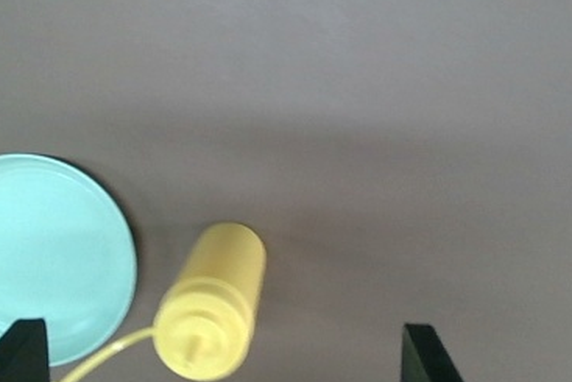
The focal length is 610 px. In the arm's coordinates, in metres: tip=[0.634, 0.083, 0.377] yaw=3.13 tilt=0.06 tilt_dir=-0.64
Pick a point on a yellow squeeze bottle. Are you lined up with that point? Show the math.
Yellow squeeze bottle: pixel (206, 318)
Going straight down, the gripper lands at: (276, 152)
Error right in the picture ≈ -0.039 m
Error up in the picture ≈ -0.083 m
Picture right, in the arm's axes = (cos(yaw), sin(yaw)) = (cos(3.13), sin(3.13)) = (-1.000, 0.012)
Picture up, in the arm's axes = (-sin(yaw), cos(yaw)) = (-0.012, -1.000)
Move = error right * picture right + error up * picture up = -0.039 * (-1.000, 0.012) + (-0.083) * (-0.012, -1.000) = (0.040, 0.083) m
New position = tip + move = (0.634, 0.083) + (0.040, 0.083) = (0.674, 0.166) m
Length of the move = sqrt(0.040^2 + 0.083^2) = 0.092 m
Lined up (within 0.02 m)? 0.092 >= 0.02, so no
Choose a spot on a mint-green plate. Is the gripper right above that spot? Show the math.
Mint-green plate: pixel (25, 237)
Going straight down, the gripper lands at: (276, 152)
Error right in the picture ≈ -0.231 m
Error up in the picture ≈ -0.078 m
Picture right, in the arm's axes = (cos(yaw), sin(yaw)) = (cos(3.13), sin(3.13)) = (-1.000, 0.012)
Picture up, in the arm's axes = (-sin(yaw), cos(yaw)) = (-0.012, -1.000)
Move = error right * picture right + error up * picture up = -0.231 * (-1.000, 0.012) + (-0.078) * (-0.012, -1.000) = (0.232, 0.075) m
New position = tip + move = (0.634, 0.083) + (0.232, 0.075) = (0.866, 0.158) m
Length of the move = sqrt(0.232^2 + 0.075^2) = 0.244 m
Lined up (within 0.02 m)? 0.244 >= 0.02, so no
